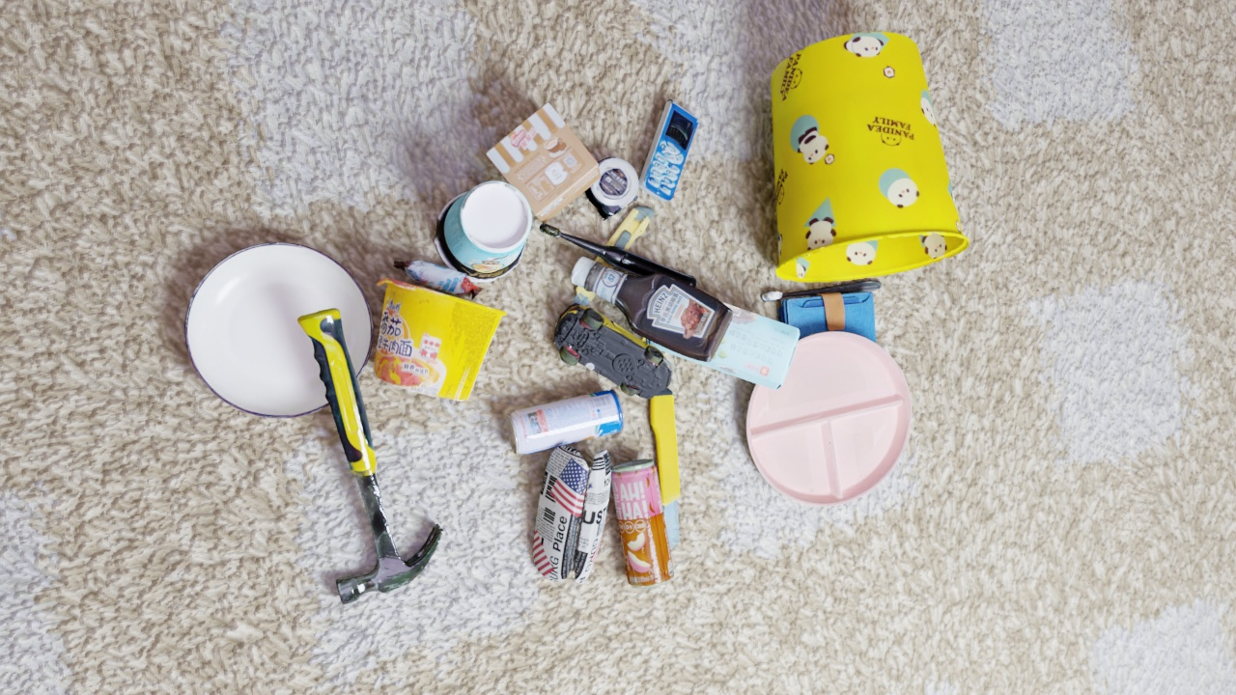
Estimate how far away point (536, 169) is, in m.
0.996
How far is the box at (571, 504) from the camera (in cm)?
104.0
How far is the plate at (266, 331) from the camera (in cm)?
97.6
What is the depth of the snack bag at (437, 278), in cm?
102.4
